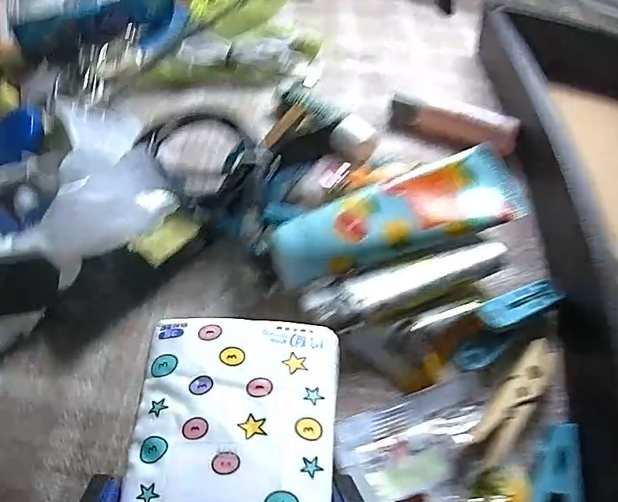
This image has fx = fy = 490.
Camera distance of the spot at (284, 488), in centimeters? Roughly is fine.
10
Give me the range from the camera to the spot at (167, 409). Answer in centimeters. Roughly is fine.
11
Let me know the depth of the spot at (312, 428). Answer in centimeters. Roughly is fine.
11
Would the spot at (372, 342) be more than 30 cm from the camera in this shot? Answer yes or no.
no
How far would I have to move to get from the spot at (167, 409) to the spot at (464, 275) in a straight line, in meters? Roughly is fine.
0.12
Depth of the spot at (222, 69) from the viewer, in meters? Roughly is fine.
0.30
